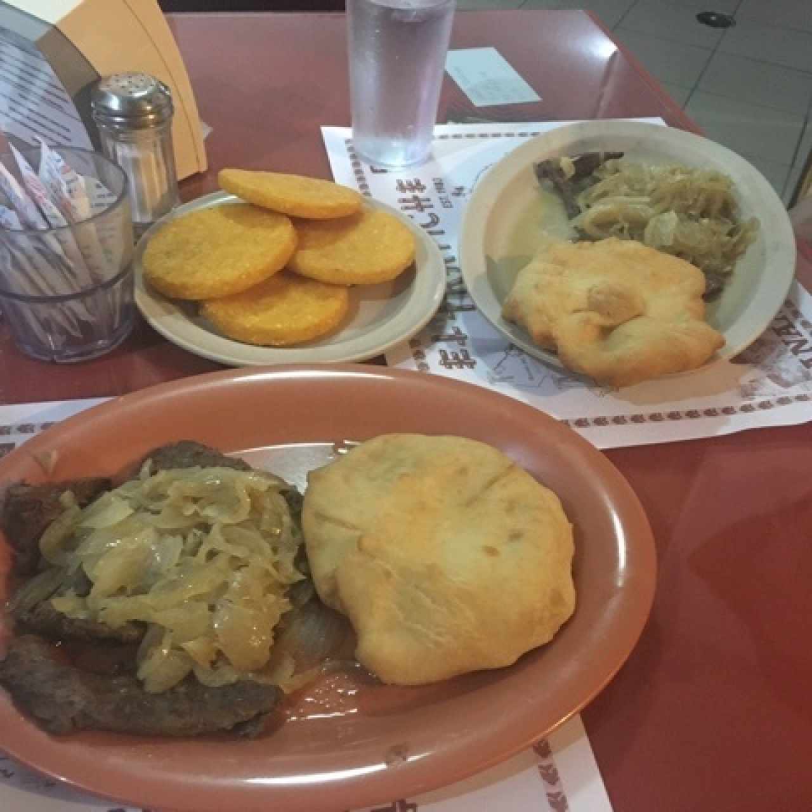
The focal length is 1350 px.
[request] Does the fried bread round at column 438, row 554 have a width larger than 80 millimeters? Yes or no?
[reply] Yes
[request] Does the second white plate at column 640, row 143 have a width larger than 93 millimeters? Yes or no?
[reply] Yes
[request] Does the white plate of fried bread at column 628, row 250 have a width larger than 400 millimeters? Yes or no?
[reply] No
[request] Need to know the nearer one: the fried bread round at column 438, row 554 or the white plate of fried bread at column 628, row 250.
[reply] The fried bread round
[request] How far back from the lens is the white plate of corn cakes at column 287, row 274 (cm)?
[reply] 87.7 centimeters
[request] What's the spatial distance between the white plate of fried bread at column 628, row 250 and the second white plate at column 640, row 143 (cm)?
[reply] 17.3 centimeters
